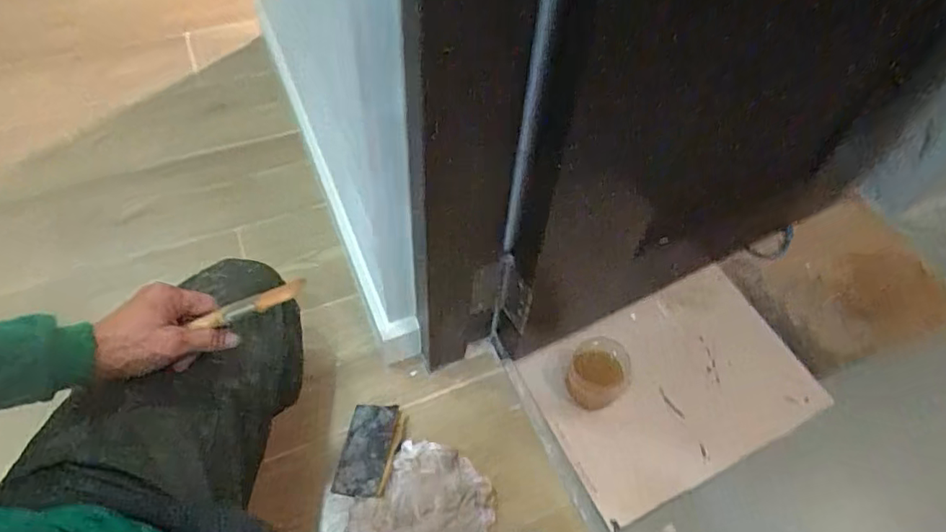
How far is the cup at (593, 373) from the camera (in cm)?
78.5
